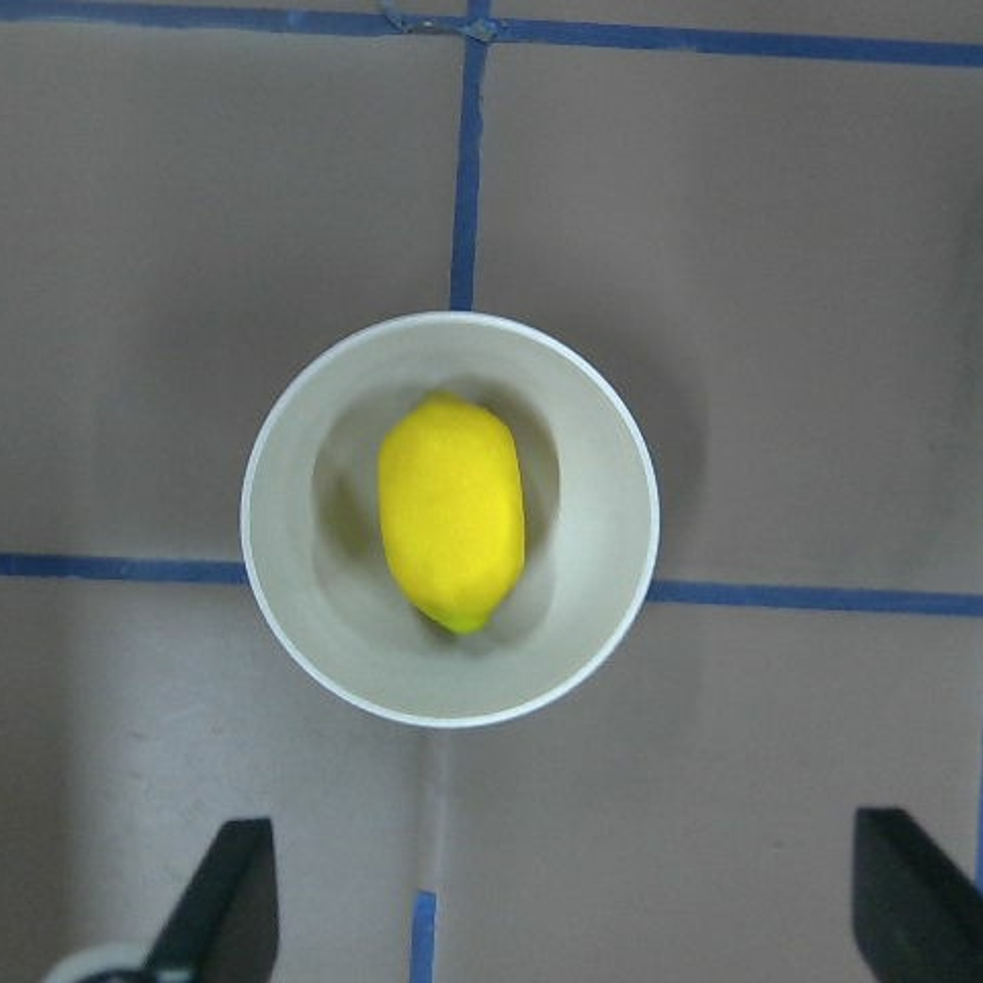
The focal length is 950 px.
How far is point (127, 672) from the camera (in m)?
0.413
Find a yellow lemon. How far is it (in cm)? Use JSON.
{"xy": [449, 465], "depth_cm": 35.5}
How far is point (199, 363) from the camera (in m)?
0.410
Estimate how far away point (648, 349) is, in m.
0.410
